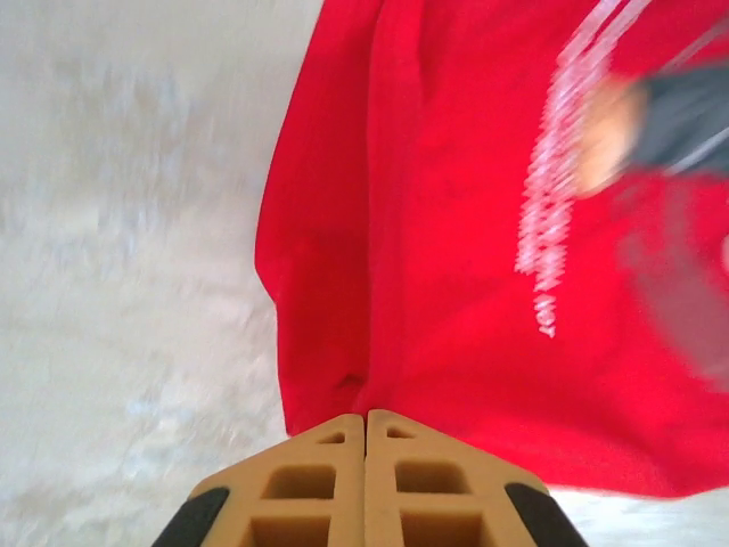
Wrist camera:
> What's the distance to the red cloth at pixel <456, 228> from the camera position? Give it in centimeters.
23.8
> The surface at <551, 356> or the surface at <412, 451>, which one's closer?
surface at <412, 451>
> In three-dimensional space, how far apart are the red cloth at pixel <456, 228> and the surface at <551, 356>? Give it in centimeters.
8.4
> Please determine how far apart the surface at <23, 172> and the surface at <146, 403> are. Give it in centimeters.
15.2
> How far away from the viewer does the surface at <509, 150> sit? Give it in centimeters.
23.9
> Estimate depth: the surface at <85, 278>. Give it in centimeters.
25.3
